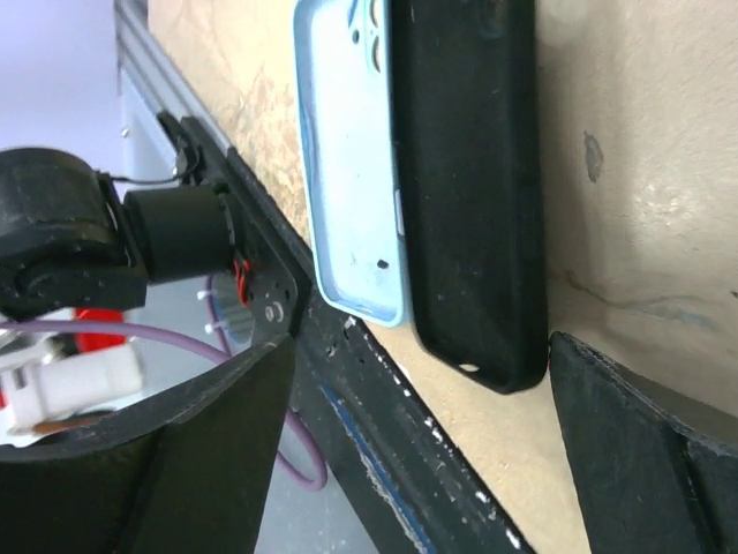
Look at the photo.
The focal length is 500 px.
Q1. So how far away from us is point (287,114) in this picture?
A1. It's about 11.4 in away.

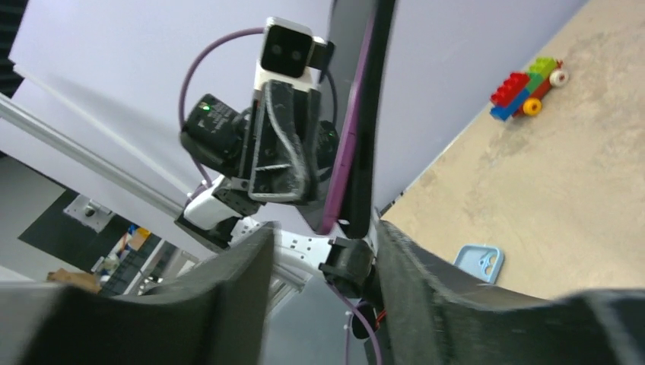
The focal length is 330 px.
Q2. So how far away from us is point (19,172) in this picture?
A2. It's about 121.8 in away.

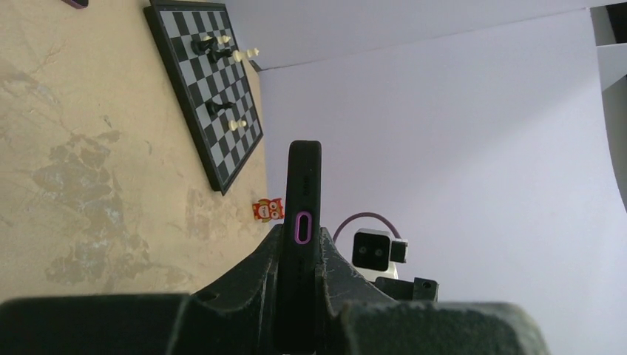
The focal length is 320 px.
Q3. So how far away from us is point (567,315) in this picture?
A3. It's about 28.9 in away.

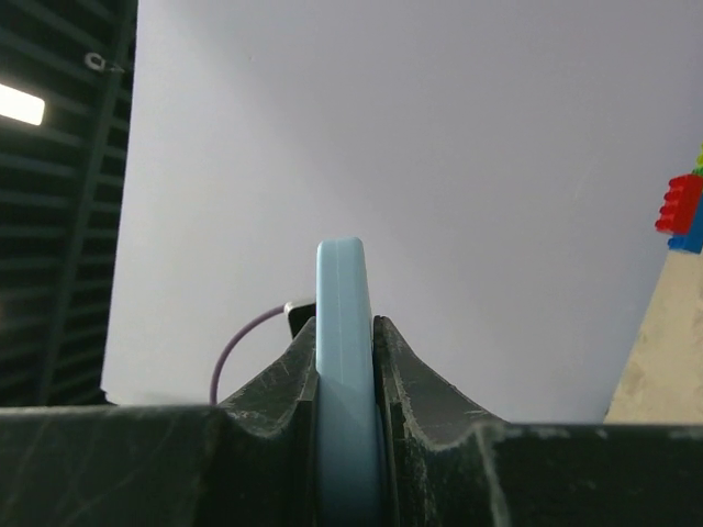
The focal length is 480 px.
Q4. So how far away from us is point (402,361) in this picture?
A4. It's about 4.1 in away.

